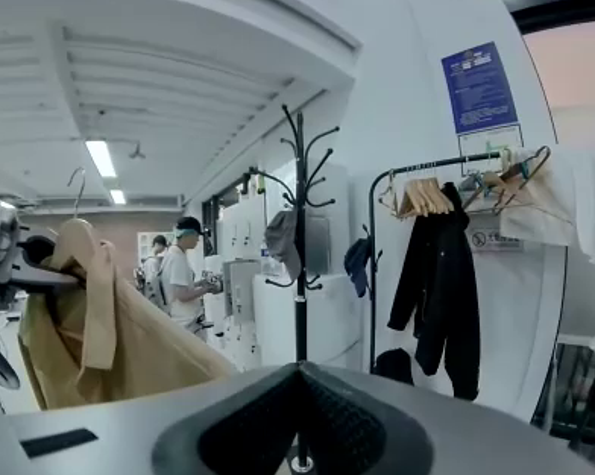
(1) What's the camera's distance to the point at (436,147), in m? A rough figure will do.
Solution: approximately 1.03 m
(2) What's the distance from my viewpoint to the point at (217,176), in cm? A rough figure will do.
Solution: approximately 354 cm
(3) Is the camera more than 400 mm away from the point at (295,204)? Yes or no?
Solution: yes
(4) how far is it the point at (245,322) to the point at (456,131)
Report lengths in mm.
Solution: approximately 1672 mm
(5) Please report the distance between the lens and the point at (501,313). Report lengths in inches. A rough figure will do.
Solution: approximately 31 in
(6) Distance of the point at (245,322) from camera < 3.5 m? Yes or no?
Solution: yes
